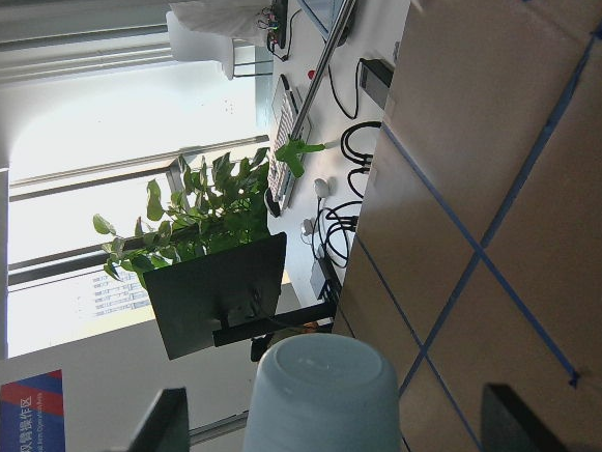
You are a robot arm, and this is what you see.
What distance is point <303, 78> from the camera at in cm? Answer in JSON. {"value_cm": 112.8}
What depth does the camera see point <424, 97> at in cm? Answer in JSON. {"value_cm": 56.6}
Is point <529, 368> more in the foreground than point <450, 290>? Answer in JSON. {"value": true}
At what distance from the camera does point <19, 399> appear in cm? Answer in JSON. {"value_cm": 238.0}
